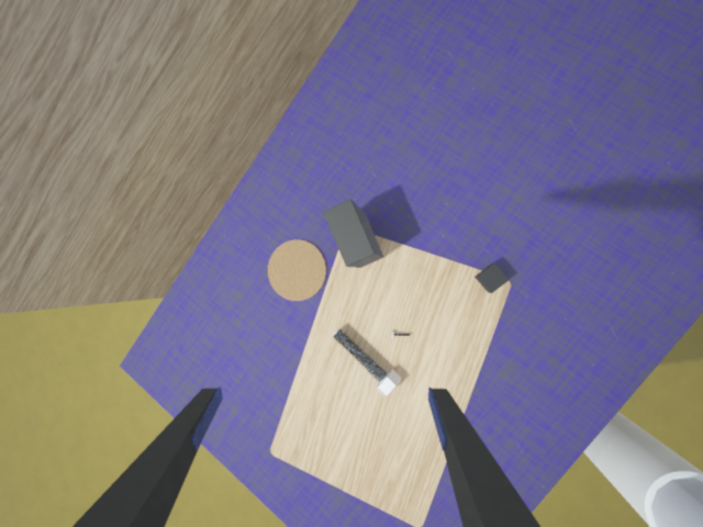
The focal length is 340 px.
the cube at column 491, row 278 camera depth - 0.43 meters
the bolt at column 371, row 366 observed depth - 0.47 meters
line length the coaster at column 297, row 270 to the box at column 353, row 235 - 0.15 meters
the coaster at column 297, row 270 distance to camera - 0.51 meters
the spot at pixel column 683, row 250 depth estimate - 0.42 meters
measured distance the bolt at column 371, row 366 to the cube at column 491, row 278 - 0.20 meters
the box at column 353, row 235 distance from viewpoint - 0.40 meters
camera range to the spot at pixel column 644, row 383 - 0.94 meters
